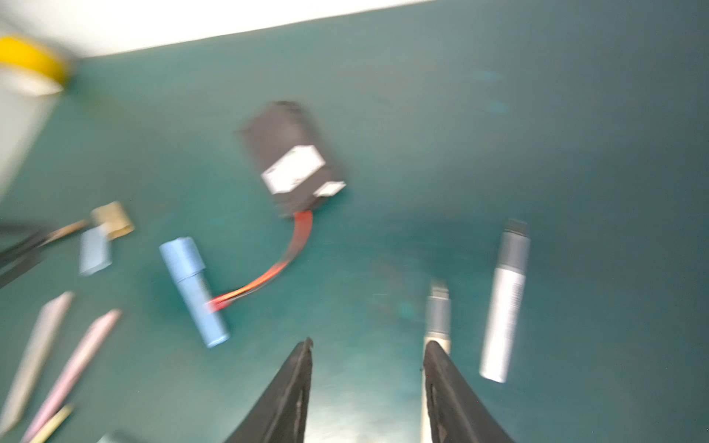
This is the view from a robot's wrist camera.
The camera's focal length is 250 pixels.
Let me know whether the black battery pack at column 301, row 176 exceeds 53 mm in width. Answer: yes
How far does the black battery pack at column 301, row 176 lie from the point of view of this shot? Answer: Estimated at 10.7 in.
